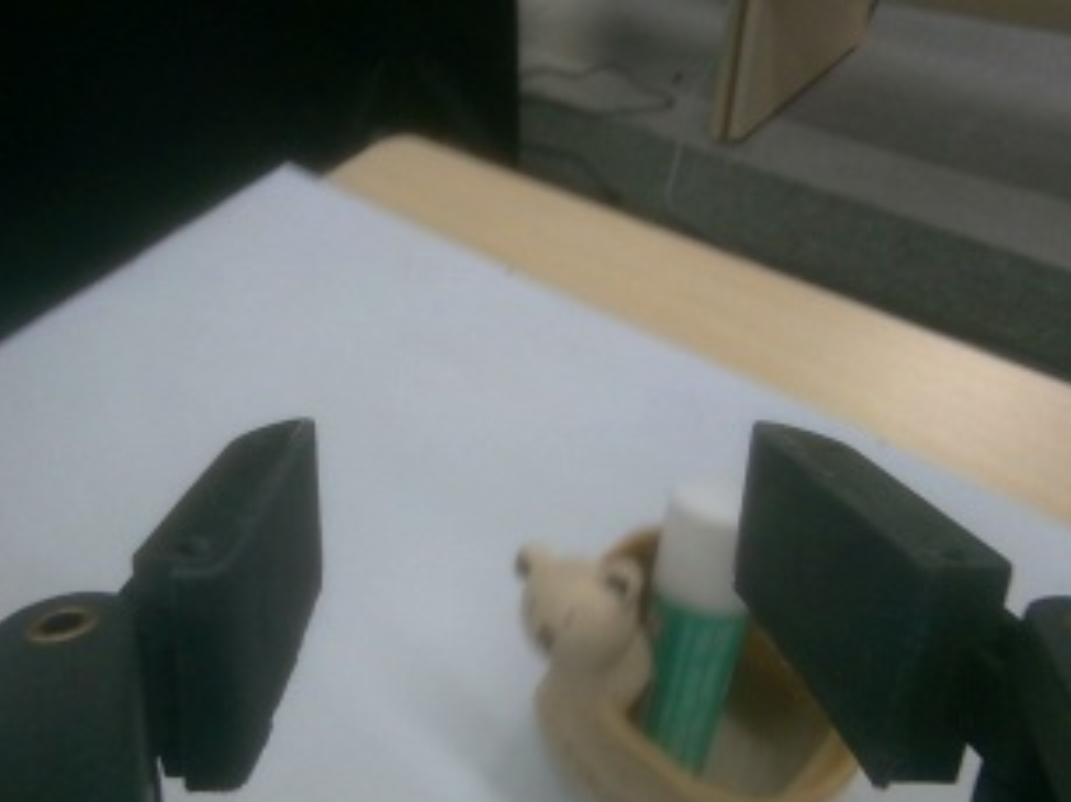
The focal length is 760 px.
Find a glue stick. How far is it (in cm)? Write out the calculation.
Location: (694, 604)
Opposite edges: (654, 626), (742, 631)
Size in the image = √((742 − 654)² + (631 − 626)²) = 88 px
Physical size ≈ 2.1 cm
Depth = focal length × physical size / size in the image = 760 × 2.1 / 88 = 18.1 cm
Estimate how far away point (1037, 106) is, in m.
1.665
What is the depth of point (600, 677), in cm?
17.9
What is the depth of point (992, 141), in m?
1.599
